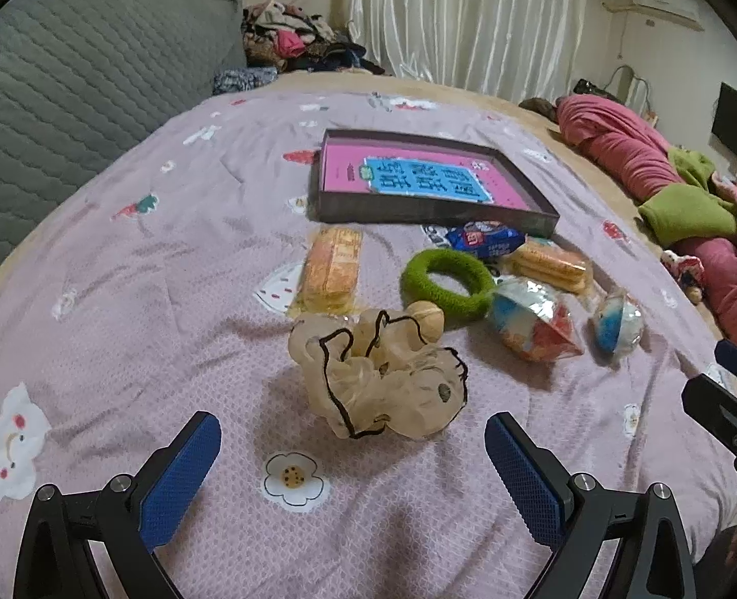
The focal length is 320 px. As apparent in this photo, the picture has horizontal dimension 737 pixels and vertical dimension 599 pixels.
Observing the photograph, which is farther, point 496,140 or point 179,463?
point 496,140

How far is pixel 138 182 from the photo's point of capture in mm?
349

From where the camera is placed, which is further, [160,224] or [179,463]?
[160,224]

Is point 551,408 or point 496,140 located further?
point 496,140

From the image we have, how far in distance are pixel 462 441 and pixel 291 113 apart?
0.687 metres

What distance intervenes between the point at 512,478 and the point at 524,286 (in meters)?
0.145

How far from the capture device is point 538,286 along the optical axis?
0.642ft

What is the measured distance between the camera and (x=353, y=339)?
15.4cm

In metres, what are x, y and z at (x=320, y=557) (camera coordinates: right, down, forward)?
(-0.022, 0.125, 0.116)

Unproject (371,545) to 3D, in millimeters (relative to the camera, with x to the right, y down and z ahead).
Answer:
(3, 120, 121)

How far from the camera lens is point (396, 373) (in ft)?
0.476

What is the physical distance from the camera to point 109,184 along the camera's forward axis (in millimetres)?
343

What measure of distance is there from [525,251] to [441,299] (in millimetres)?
123

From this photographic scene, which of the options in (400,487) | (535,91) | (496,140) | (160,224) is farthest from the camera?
(535,91)

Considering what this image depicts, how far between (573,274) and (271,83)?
1376 millimetres

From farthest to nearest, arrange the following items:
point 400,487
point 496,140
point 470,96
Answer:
1. point 470,96
2. point 496,140
3. point 400,487

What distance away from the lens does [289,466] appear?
0.147 meters

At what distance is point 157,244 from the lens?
262 millimetres

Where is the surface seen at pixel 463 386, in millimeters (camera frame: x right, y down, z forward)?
(58, 52, 179)

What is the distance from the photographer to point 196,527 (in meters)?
0.114

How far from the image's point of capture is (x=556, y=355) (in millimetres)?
182

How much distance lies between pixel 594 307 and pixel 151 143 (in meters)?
0.751

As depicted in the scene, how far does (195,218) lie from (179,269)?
0.085 m
